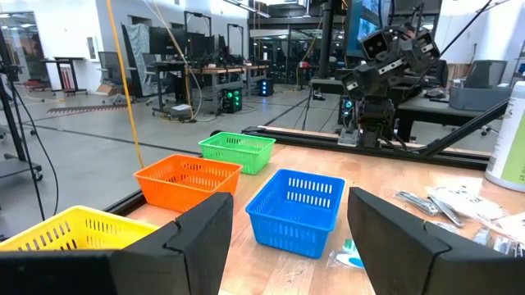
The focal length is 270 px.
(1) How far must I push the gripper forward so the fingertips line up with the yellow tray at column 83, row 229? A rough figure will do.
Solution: Approx. 185 mm.
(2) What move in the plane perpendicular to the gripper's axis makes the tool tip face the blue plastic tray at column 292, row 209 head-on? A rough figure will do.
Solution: 35 mm to the right, then 190 mm down.
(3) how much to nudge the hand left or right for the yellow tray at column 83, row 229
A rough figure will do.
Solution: 243 mm to the left.
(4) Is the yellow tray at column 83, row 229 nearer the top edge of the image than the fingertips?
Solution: No.
